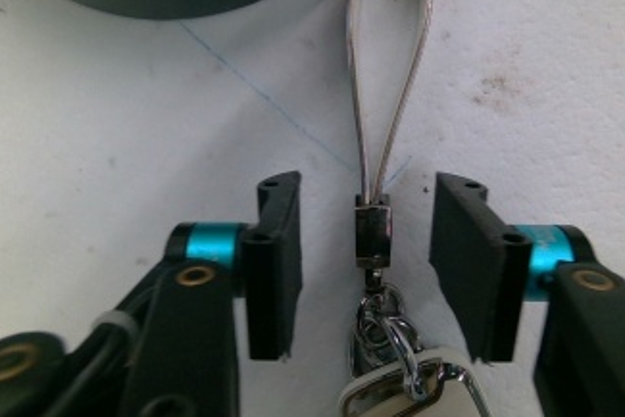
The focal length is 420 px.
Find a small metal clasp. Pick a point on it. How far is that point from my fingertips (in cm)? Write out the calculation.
Where the fingertips would meet: at (362, 214), depth ≈ 11.4 cm
Small metal clasp: at (372, 231), depth ≈ 10.3 cm
Ahead = object depth - fingertip depth = 10.3 - 11.4 = -1.1 cm
Right of the fingertips ≈ 0.2 cm
Down from the fingertips ≈ 0.4 cm
Total distance = sqrt(ahead^2 + right^2 + down^2) = sqrt((-1.1)^2 + 0.2^2 + 0.4^2) = 1.2 cm
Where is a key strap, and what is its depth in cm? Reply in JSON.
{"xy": [385, 81], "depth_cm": 11.8}
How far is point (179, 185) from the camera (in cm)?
12.3
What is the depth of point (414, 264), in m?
0.12
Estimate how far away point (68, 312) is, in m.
0.13
